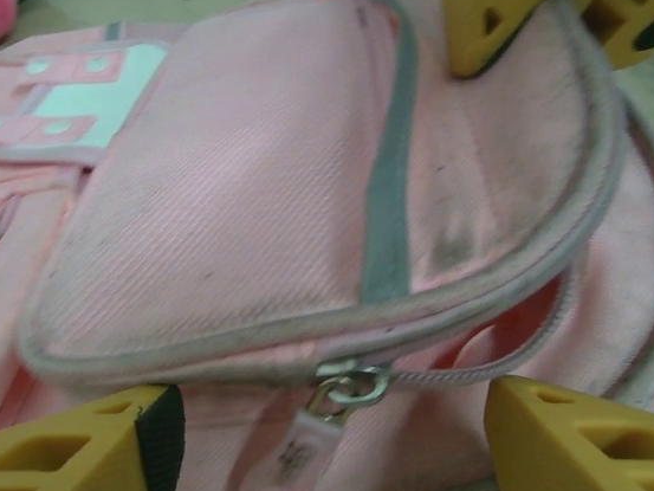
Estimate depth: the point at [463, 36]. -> 10.2 centimetres
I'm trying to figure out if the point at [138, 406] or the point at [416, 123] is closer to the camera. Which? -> The point at [138, 406]
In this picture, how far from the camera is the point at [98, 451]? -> 6.7 centimetres
